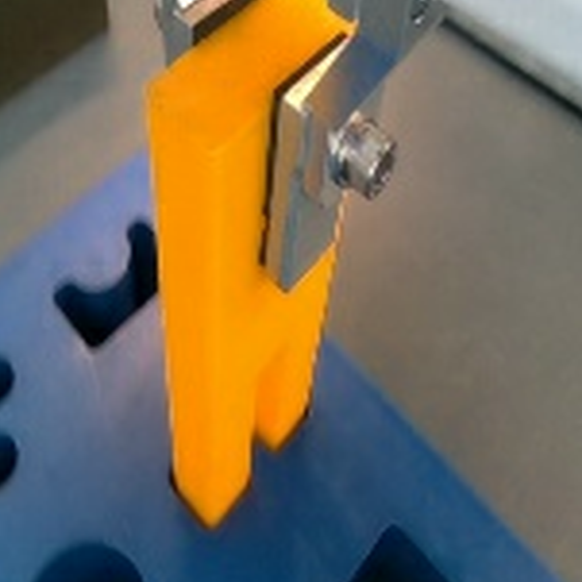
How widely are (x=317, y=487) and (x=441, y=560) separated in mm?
45

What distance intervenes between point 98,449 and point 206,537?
0.05 meters

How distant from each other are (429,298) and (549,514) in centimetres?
9.6

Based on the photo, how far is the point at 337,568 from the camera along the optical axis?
0.20m

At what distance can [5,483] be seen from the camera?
0.738ft

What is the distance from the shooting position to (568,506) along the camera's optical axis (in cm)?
28.0

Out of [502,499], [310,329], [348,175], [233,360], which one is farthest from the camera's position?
[502,499]

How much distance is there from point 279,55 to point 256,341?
0.06 m

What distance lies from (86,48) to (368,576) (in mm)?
312

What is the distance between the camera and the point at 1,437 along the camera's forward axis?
0.21 m

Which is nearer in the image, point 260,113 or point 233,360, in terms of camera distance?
point 260,113

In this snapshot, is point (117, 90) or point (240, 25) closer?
point (240, 25)

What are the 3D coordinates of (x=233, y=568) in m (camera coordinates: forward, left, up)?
(0.199, 0.019, -0.070)

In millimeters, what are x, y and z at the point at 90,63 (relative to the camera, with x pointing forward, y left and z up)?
(393, 133, 113)

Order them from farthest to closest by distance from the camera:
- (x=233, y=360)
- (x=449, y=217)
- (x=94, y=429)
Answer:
(x=449, y=217), (x=94, y=429), (x=233, y=360)

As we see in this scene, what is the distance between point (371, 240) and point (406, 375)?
6.6cm

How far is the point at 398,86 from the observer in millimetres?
407

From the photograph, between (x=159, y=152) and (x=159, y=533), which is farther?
(x=159, y=533)

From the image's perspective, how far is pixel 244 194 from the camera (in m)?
0.12

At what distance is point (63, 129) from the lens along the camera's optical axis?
361mm

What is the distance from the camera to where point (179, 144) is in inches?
4.60

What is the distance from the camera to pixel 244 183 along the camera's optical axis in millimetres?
122

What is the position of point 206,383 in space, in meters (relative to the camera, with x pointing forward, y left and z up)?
(0.155, 0.022, -0.018)
